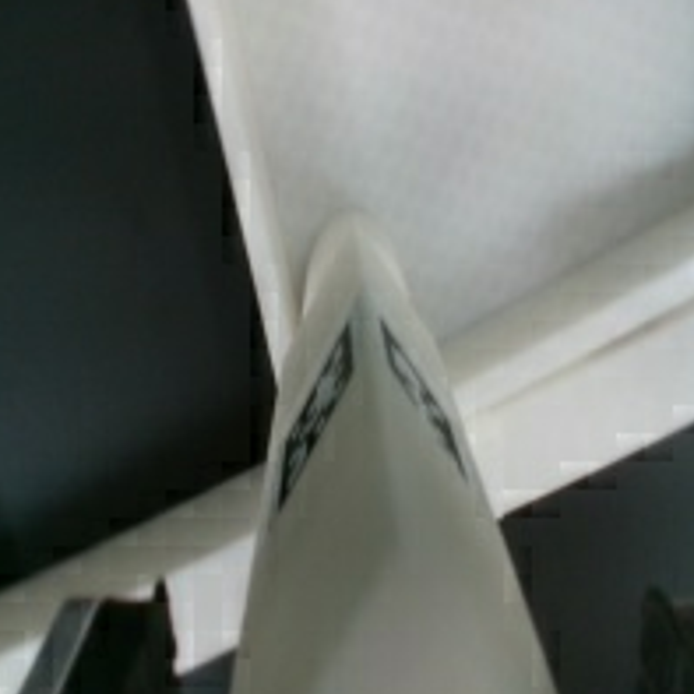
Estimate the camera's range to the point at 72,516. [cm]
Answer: 20.5 centimeters or so.
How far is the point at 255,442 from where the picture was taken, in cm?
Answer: 20.2 centimeters, roughly.
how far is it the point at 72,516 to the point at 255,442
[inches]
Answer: Around 2.6 inches, point to point.
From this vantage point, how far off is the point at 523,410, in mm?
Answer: Roughly 173 millimeters.
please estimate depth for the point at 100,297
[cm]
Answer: Looks like 19.2 centimeters.
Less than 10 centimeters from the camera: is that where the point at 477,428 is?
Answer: No.
